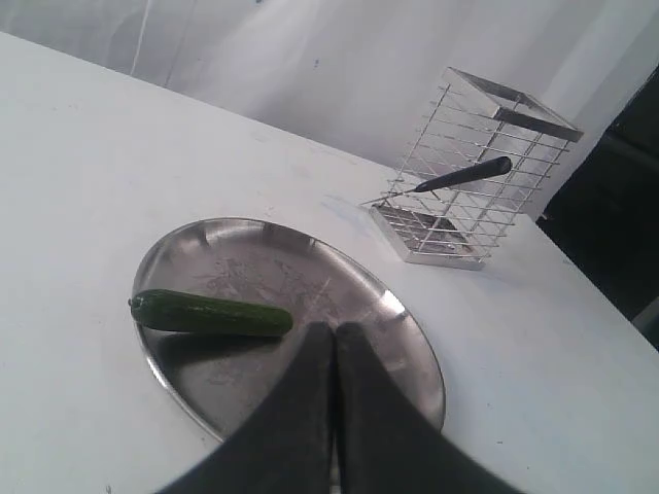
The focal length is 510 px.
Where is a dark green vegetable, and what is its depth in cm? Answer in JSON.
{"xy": [211, 314], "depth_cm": 34.0}
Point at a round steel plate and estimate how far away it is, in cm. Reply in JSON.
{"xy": [407, 341], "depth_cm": 44.2}
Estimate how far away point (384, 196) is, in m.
0.760
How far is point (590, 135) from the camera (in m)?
0.997
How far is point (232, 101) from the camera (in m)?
0.748
